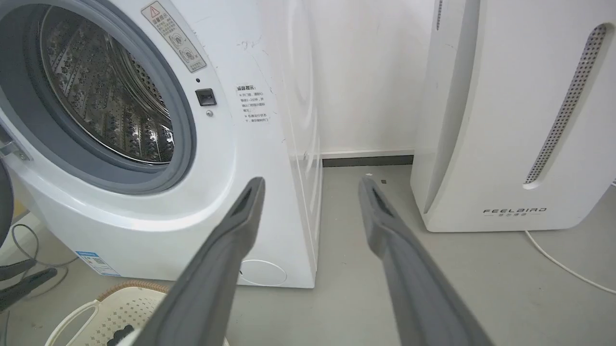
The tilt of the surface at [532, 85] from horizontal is 90°.
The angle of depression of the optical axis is 37°.
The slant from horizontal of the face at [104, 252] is 89°.
